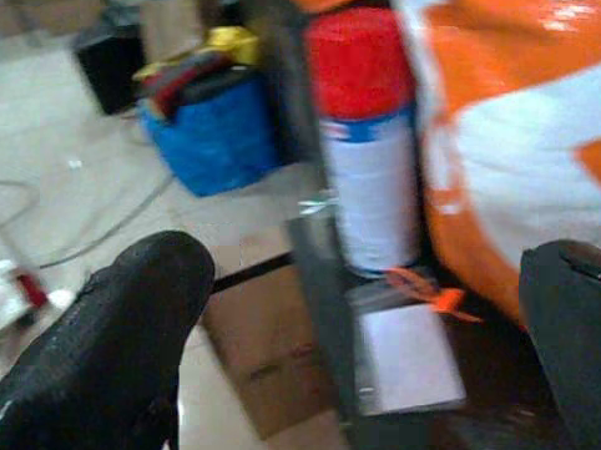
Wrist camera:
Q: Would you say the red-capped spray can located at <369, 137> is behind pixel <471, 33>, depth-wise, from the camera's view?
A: yes
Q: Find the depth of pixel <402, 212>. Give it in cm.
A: 36.3 centimeters
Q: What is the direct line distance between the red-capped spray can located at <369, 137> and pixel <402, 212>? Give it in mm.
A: 68 millimeters
